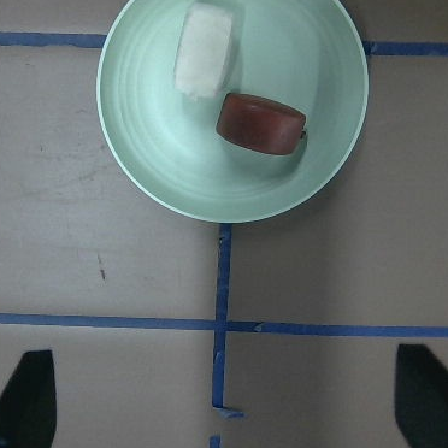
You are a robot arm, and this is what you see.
Prompt: If the brown bun seen at column 260, row 123 switched sides relative to the gripper, would it end up on the camera's left?
A) yes
B) no
Response: A) yes

Prompt: Cutting away the image from the top down, is the brown bun seen at column 260, row 123 gone before the white bun seen at column 208, row 49?
A) no
B) yes
Response: A) no

